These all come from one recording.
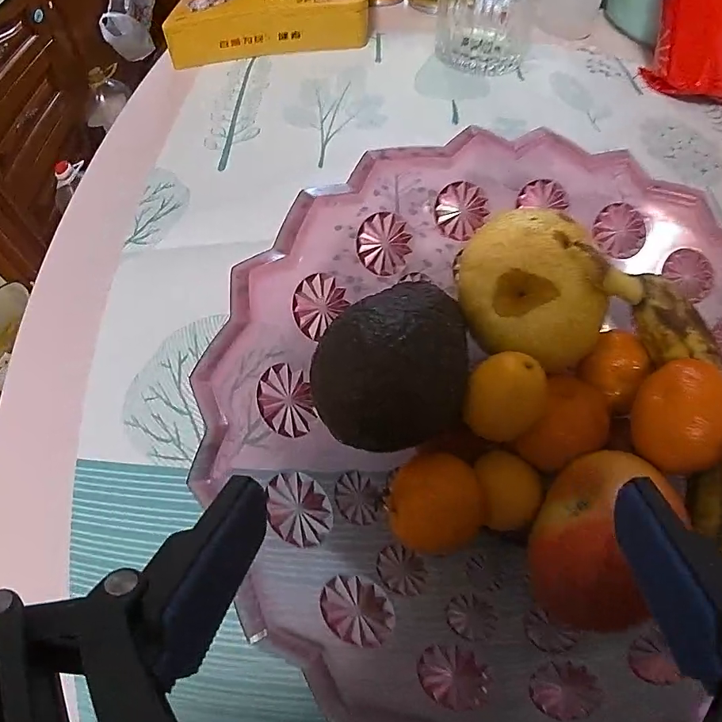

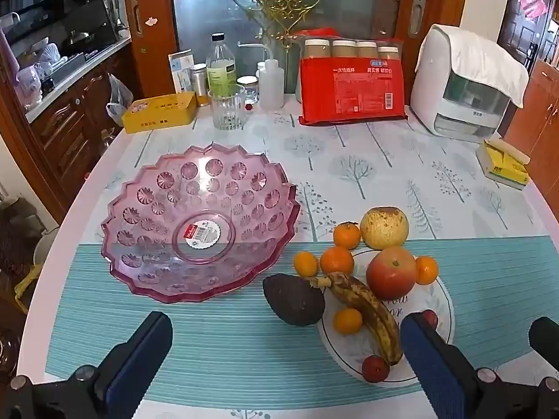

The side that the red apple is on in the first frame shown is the right.
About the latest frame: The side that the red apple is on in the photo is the right.
